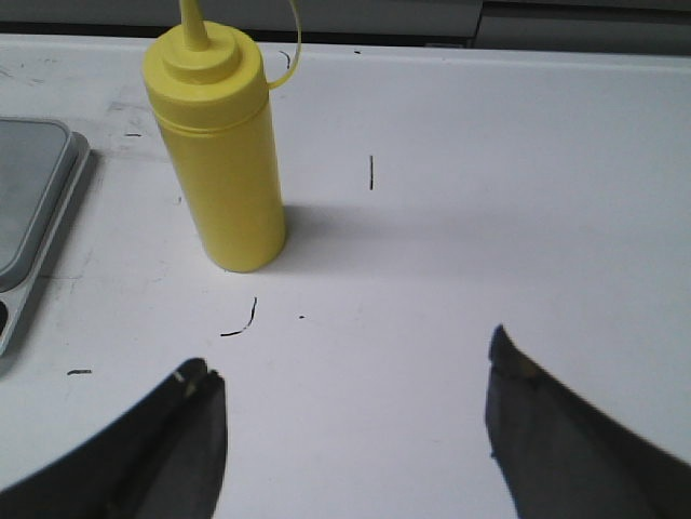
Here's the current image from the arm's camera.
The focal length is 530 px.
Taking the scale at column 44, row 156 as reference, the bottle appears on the right side in the photo.
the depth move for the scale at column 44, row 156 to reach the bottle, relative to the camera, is closer
